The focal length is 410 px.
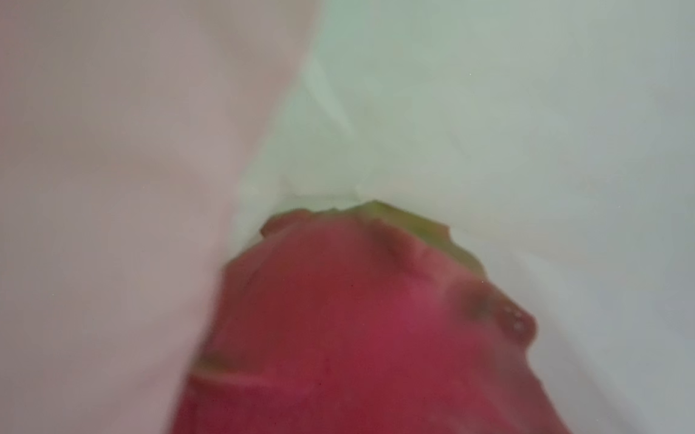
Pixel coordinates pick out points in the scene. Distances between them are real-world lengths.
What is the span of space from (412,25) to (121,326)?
0.15 meters

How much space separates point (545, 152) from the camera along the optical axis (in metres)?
0.16

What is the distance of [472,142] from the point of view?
15.6 cm

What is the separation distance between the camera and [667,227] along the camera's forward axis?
157mm

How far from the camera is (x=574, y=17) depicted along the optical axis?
0.18 meters

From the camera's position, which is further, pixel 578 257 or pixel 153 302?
pixel 578 257

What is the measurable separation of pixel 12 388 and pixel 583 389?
180mm

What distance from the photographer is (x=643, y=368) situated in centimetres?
14.1

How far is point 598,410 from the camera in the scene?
0.443ft

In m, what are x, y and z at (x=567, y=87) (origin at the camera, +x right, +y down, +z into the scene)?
(0.082, -0.045, 0.168)

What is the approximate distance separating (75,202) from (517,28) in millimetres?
174

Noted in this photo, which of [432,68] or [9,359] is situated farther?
[432,68]

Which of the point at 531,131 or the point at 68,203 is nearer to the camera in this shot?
the point at 68,203

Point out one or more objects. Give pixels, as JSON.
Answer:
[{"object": "magenta dragon fruit", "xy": [350, 407]}]

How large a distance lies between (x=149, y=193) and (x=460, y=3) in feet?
0.45

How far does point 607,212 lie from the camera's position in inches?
6.11

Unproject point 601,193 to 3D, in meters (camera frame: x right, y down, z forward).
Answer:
(0.090, -0.007, 0.157)

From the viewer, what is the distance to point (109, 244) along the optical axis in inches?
5.07
